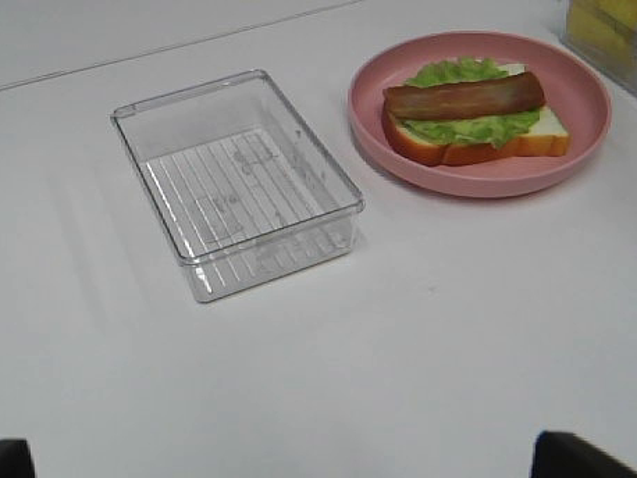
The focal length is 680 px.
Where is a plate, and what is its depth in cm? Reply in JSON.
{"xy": [579, 100], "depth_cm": 57.8}
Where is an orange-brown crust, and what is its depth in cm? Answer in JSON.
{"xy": [523, 146], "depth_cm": 54.7}
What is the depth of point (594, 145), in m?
0.52
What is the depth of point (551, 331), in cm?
44.5
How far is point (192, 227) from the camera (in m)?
0.53
